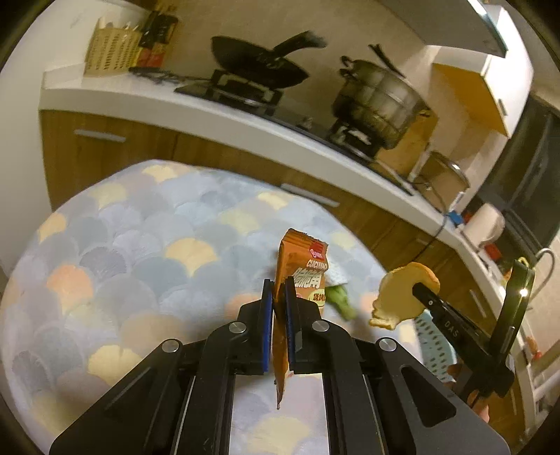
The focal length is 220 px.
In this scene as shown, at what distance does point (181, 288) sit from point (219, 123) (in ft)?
0.915

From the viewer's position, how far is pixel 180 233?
240 mm

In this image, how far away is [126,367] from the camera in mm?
115

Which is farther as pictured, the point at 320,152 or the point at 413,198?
the point at 413,198

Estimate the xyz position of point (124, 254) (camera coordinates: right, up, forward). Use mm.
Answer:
(-164, -24, 183)

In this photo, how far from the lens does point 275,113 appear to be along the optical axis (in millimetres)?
500

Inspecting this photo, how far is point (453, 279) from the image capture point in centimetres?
68.5

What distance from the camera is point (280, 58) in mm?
384

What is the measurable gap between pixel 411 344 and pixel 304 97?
94.8 centimetres

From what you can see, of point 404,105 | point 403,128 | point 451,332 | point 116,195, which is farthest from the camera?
point 403,128

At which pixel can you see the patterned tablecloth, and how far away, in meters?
(139, 245), 0.202 meters

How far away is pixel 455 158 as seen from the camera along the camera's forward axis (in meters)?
1.004

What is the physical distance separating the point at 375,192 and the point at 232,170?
1.072 ft

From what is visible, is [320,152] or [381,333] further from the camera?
[320,152]

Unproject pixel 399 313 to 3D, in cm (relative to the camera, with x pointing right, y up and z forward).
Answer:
(15.4, -10.5, 23.1)

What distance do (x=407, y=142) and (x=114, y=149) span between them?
4.066 ft

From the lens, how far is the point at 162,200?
0.844ft

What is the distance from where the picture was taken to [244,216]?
31.4cm
